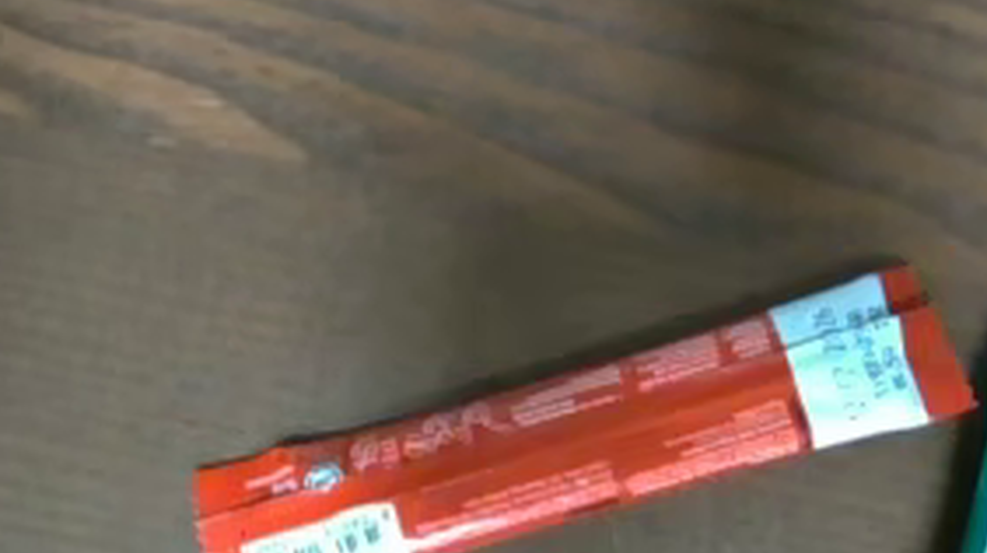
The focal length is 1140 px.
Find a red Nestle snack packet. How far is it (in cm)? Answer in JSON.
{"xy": [348, 509], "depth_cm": 23.1}
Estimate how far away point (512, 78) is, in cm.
24.7
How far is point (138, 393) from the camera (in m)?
0.238
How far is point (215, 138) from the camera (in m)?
0.244
